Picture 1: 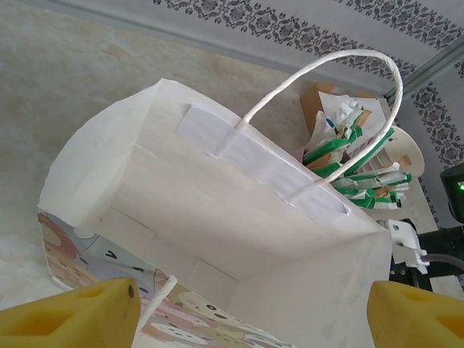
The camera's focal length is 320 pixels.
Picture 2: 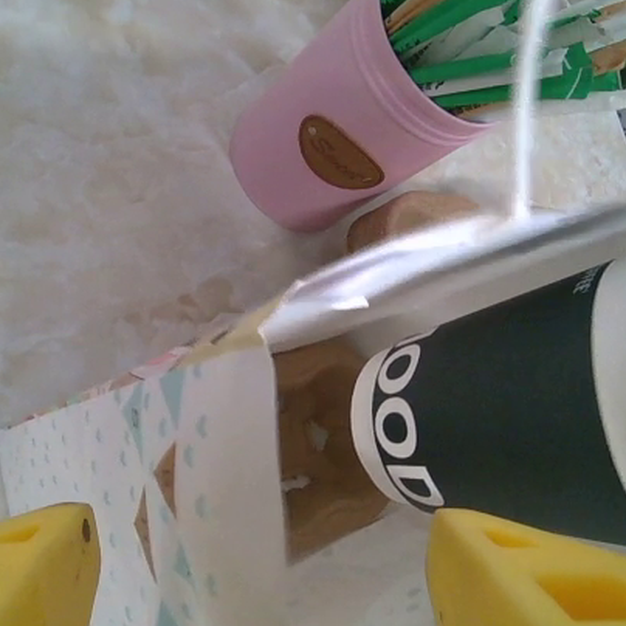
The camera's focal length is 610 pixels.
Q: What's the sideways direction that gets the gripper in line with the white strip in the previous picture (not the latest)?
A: left
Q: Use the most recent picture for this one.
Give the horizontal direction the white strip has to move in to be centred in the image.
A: left
